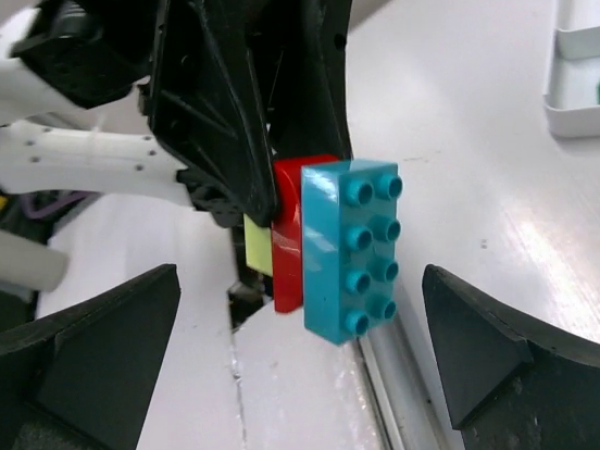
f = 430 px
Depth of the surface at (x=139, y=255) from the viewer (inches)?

27.4 in.

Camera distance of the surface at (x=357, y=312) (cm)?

15.2 cm.

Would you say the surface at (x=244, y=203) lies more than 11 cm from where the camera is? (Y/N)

Y.

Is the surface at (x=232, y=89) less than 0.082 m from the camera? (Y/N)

N.

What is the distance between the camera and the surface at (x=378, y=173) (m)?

0.147 m.

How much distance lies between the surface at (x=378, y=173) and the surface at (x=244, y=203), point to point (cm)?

5.6 cm.

